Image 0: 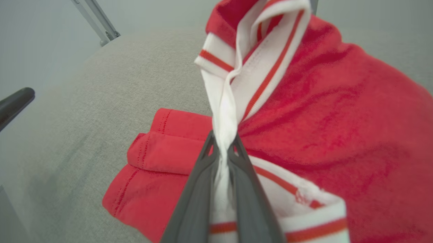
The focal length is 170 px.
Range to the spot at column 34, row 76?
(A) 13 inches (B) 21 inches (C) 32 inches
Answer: B
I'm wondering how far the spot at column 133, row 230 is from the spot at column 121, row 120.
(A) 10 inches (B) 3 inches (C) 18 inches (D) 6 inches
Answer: D
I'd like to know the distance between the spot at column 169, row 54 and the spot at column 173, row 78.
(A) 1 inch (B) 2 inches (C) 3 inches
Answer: C
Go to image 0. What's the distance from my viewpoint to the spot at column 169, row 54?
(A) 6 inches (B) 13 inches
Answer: B
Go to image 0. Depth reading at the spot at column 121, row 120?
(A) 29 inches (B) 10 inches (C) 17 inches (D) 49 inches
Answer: B
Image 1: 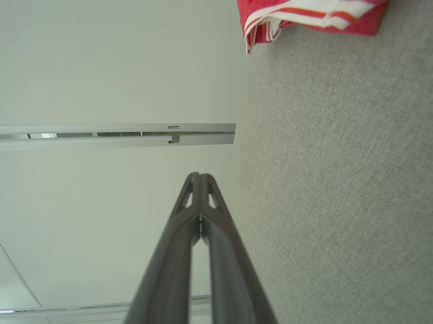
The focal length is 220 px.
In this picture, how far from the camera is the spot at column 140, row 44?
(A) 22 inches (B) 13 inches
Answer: A
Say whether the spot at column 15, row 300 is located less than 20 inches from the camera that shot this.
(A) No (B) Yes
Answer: A
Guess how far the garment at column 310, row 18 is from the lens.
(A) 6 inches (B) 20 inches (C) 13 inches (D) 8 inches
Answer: A
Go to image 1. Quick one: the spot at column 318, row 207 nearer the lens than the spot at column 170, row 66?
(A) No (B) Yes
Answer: B
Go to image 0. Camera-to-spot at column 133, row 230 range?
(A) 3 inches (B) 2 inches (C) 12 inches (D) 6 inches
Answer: D
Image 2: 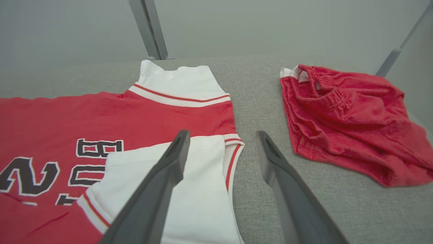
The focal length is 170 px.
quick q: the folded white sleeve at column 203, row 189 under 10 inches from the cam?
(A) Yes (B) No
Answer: A
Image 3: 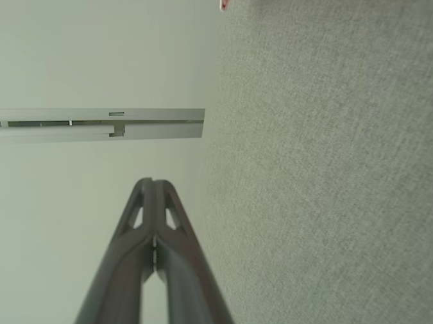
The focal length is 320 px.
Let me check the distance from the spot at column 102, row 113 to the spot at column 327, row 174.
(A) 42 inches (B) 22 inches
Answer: B
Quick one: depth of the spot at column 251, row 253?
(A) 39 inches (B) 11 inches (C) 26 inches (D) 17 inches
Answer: B
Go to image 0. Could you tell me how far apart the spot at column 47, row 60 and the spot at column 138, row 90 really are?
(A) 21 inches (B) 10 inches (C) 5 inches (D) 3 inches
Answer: A
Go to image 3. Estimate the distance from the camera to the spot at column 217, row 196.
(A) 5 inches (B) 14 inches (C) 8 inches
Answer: B
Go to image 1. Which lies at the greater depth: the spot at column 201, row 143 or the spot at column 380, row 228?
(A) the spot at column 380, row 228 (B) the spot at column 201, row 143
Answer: B
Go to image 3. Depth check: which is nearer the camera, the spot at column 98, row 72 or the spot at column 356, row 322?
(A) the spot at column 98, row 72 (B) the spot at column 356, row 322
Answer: B
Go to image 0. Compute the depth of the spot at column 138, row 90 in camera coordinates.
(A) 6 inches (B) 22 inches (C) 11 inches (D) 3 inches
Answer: C
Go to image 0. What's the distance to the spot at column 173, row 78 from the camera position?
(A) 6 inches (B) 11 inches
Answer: B
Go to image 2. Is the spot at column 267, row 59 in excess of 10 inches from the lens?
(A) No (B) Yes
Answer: B
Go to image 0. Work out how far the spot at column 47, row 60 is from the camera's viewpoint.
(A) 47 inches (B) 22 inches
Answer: B
